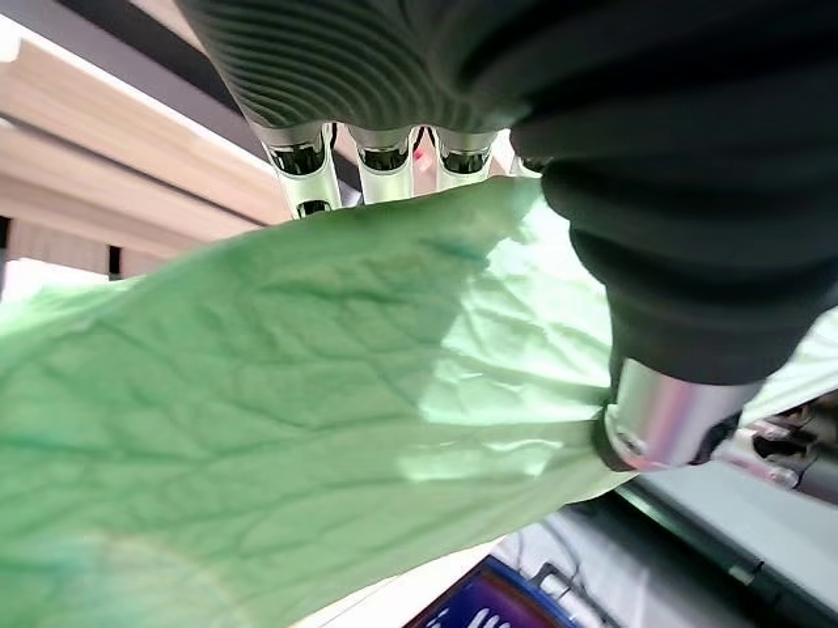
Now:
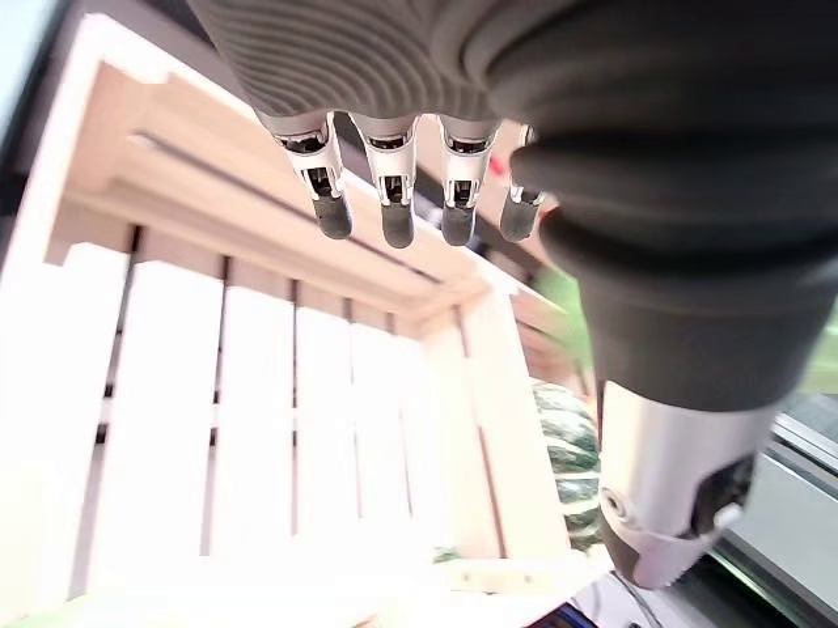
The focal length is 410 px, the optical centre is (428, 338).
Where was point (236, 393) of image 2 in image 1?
hidden
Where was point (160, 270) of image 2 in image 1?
[32, 266]
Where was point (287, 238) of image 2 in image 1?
[183, 224]
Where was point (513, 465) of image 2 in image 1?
hidden
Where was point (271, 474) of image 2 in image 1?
hidden
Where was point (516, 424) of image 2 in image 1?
hidden
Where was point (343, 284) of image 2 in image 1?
hidden
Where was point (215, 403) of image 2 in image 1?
hidden
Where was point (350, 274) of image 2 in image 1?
hidden
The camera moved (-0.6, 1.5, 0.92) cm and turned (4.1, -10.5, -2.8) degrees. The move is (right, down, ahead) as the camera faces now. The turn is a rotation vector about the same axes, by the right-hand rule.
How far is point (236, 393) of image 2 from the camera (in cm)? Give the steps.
In image 1: hidden, so can't triangulate
Depth by eye ≈ 37.8 cm
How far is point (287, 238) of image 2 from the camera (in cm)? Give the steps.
In image 1: (183, 224)
Lens distortion: small
Corrected for the turn = (183, 224) rotated by (-4.1, 10.5, 2.8) degrees = (283, 254)
Disparity in y = 254 − 238 = 16 px
Pixels from centre = 254 − 338 = -84 px
Depth = (focal length × move down − pixels from centre × move ahead) / disparity = (410 × 1.5 − (-84) × 0.92) / 16 = (615 − (-77.28)) / 16 = 692.28 / 16 = 43.3 cm
